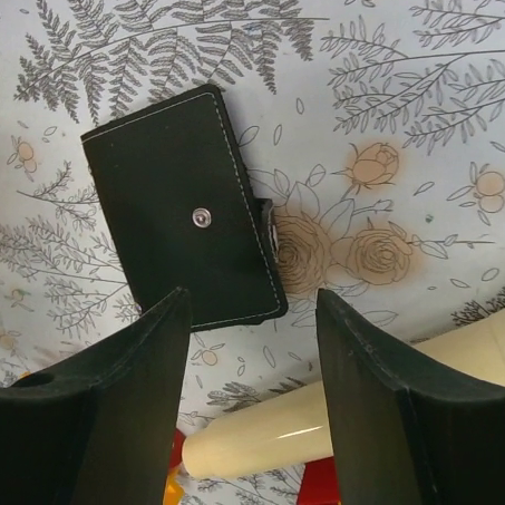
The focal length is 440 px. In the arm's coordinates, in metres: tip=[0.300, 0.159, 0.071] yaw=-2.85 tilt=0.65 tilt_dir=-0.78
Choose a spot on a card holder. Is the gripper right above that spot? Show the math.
Card holder: pixel (187, 223)
Where the gripper would land: (297, 248)
Error right in the picture ≈ -0.045 m
Error up in the picture ≈ 0.013 m
Picture right, in the arm's axes = (cos(yaw), sin(yaw)) = (cos(-2.85), sin(-2.85)) = (-0.958, -0.287)
Picture up, in the arm's axes = (-sin(yaw), cos(yaw)) = (0.287, -0.958)
Move = error right × picture right + error up × picture up = -0.045 × (-0.958, -0.287) + 0.013 × (0.287, -0.958) = (0.047, 0.000) m
Goal = tip + move = (0.300, 0.159) + (0.047, 0.000) = (0.347, 0.159) m
Length of the move = √(0.047² + 0.000²) = 0.047 m
Lined up (within 0.02 m)? 0.047 ≥ 0.02, so no
